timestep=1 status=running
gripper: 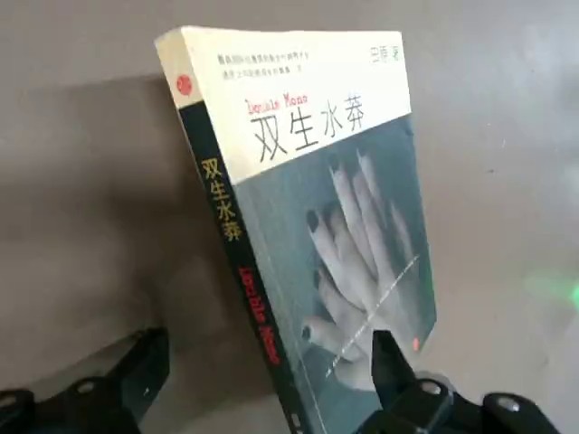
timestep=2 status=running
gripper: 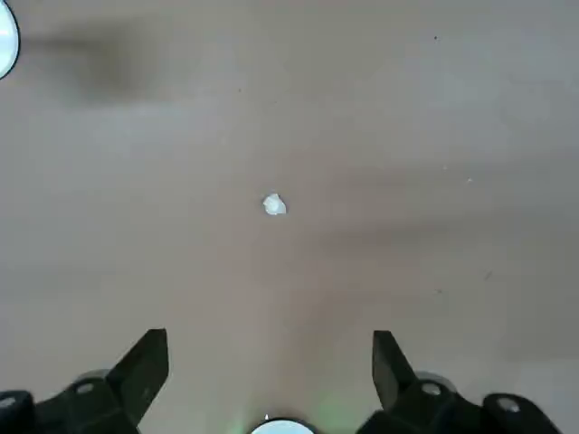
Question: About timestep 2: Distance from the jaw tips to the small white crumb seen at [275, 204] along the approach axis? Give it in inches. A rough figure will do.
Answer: 16

